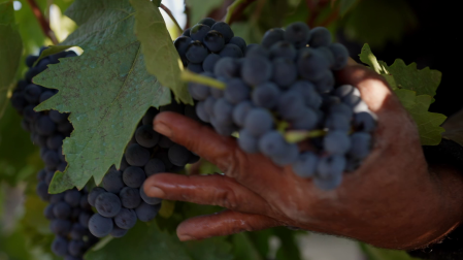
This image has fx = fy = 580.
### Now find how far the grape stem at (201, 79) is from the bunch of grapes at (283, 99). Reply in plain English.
The vector from the bunch of grapes at (283, 99) to the grape stem at (201, 79) has a length of 0.05 m.

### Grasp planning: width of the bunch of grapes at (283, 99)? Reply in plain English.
Side to side, the width of the bunch of grapes at (283, 99) is about 0.08 m.

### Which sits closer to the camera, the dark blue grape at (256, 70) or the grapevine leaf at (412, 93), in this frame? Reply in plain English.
Between the dark blue grape at (256, 70) and the grapevine leaf at (412, 93), the one more in the foreground is the dark blue grape.

